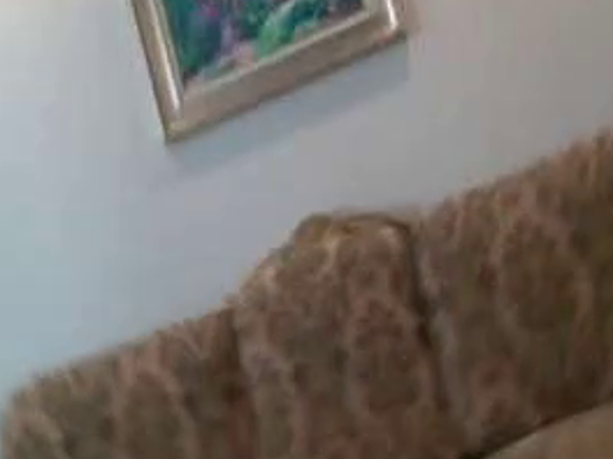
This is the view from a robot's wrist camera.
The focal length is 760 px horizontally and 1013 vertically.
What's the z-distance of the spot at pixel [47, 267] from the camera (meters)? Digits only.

2.42

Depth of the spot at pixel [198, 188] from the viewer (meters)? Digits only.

2.37

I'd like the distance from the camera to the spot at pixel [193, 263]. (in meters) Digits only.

2.36

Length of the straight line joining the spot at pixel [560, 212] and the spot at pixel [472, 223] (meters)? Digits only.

0.23

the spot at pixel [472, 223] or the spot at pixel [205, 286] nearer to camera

spot at pixel [472, 223]

